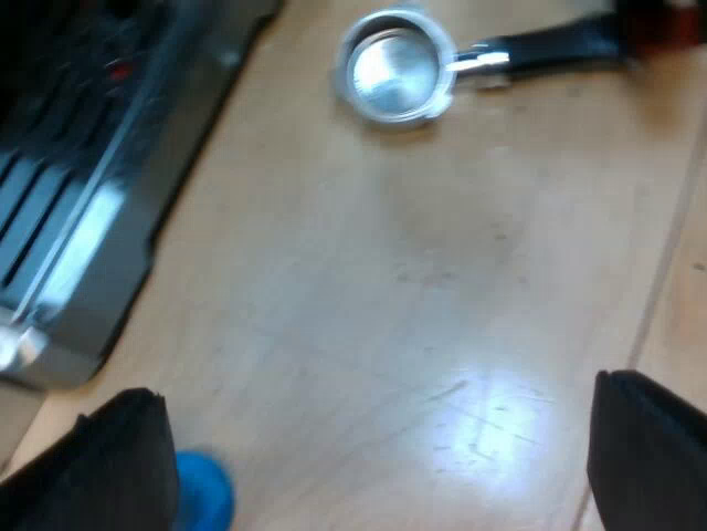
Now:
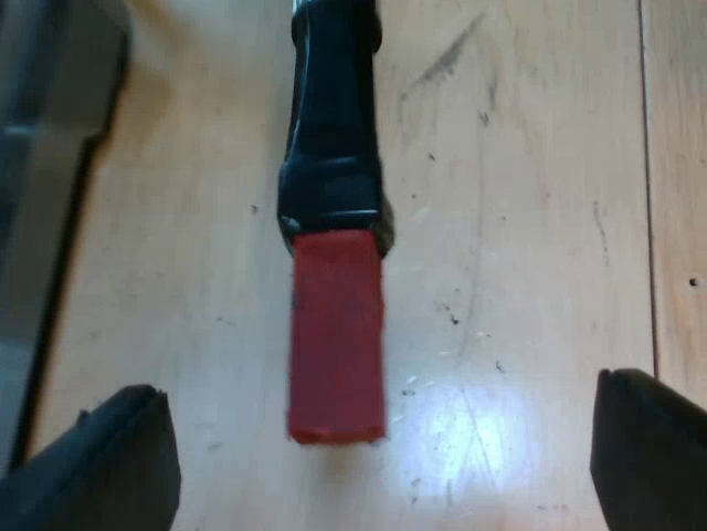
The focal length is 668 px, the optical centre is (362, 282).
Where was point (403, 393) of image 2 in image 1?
[440, 277]
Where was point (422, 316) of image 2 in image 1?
[475, 227]
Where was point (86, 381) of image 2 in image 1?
[212, 194]
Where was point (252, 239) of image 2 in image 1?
[364, 130]
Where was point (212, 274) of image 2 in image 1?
[326, 147]
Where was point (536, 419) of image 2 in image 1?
[535, 328]
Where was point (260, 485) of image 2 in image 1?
[313, 306]
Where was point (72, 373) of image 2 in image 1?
[203, 185]
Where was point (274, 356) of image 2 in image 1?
[353, 220]
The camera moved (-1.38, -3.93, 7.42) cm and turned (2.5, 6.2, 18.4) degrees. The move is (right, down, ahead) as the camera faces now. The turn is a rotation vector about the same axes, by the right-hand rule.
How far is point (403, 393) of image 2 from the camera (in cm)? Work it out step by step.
Same point in image 1: (440, 277)
Lens distortion: small
Without the rotation = (440, 277) rotated by (-2.5, -6.2, -18.4) degrees = (368, 293)
Disparity in y = 293 - 393 = -100 px
Pixels from centre = 293 - 282 = 11 px
Depth = (focal length × move down - pixels from centre × move ahead) / disparity = (668 × (-3.93) - 11 × 7.42) / (-100) = (-2625.24 - 81.62) / (-100) = -2706.86 / (-100) = 27.1 cm
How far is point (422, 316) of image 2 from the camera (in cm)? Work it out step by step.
Same point in image 1: (475, 227)
Lens distortion: small
Without the rotation = (475, 227) rotated by (-2.5, -6.2, -18.4) degrees = (385, 235)
Disparity in y = 235 - 316 = -81 px
Pixels from centre = 235 - 282 = -47 px
Depth = (focal length × move down - pixels from centre × move ahead) / disparity = (668 × (-3.93) - (-47) × 7.42) / (-81) = (-2625.24 - (-348.74)) / (-81) = -2276.5 / (-81) = 28.1 cm
